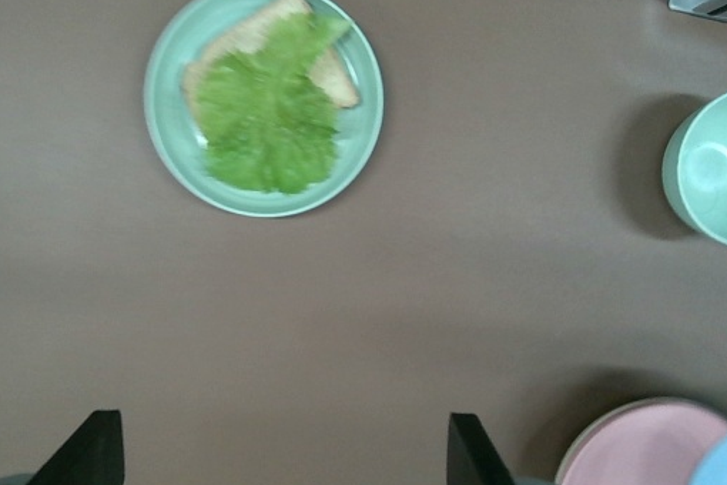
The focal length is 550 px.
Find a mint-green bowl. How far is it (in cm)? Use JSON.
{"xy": [719, 151], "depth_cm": 49.7}
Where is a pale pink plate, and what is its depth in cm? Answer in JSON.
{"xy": [633, 460], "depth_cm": 50.9}
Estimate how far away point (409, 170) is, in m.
0.499
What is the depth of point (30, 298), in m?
0.492
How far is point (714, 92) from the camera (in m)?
0.507
